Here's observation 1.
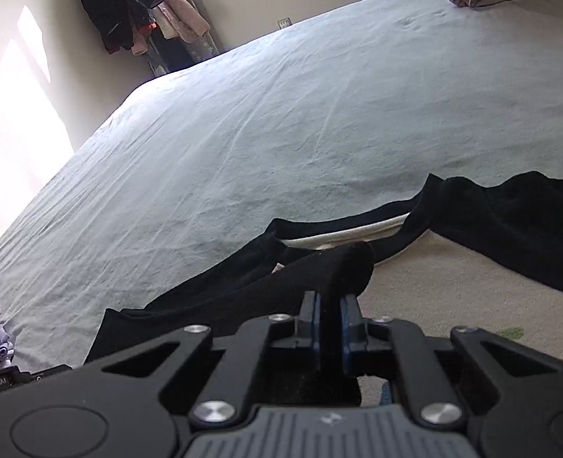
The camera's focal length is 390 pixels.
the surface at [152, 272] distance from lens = 43.8 cm.
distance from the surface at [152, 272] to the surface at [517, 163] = 40.0 cm.
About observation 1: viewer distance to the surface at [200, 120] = 82.5 cm.
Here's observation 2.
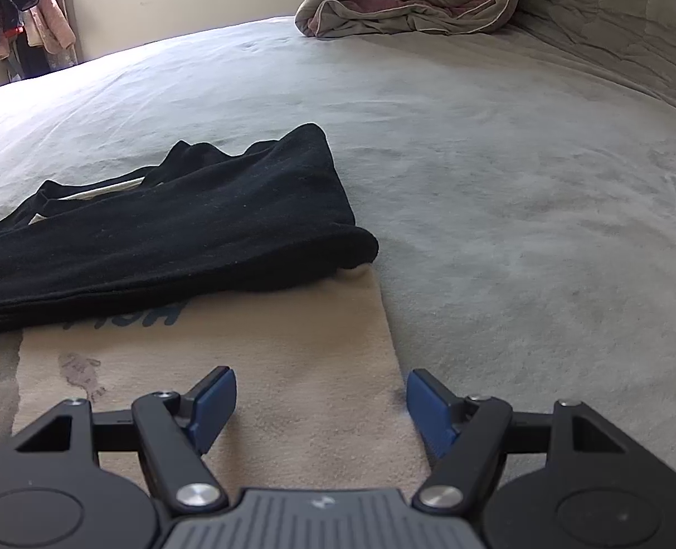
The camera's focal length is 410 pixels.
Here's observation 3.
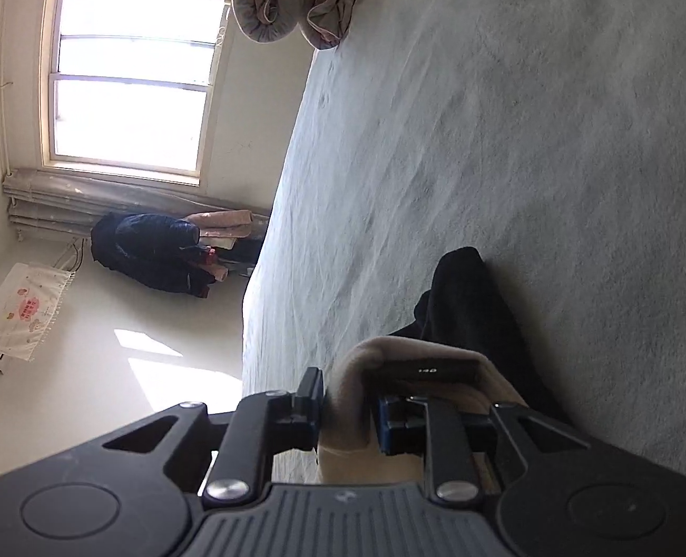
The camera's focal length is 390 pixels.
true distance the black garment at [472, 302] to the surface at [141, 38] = 276.7 cm.
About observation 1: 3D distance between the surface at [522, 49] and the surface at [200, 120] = 65.7 cm.
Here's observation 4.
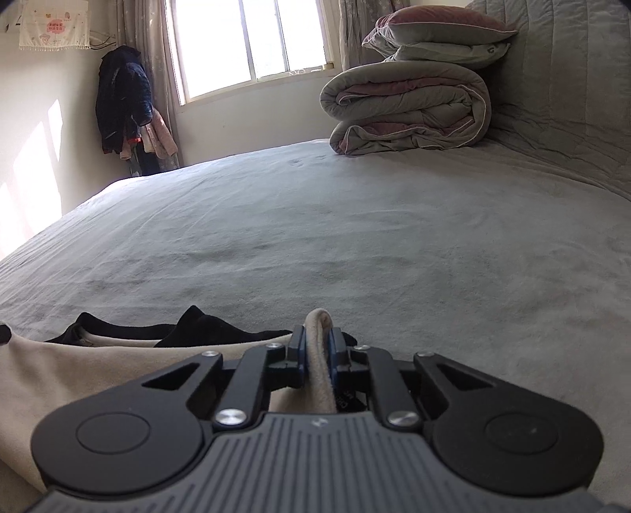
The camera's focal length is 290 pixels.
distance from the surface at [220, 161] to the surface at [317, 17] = 177.6 cm.
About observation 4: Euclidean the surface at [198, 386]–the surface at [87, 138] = 275.9 cm.
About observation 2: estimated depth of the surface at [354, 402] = 15.8 cm.
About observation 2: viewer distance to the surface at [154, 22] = 193.6 cm.
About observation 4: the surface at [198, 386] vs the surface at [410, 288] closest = The surface at [198, 386].
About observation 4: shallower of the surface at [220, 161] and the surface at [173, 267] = The surface at [173, 267].
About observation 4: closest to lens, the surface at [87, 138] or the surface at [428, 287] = The surface at [428, 287].
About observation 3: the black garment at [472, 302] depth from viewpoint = 16.6 cm.
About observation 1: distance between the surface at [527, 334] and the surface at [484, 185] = 14.5 cm.
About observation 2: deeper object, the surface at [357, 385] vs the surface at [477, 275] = The surface at [477, 275].
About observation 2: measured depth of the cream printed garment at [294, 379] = 16.8 cm.
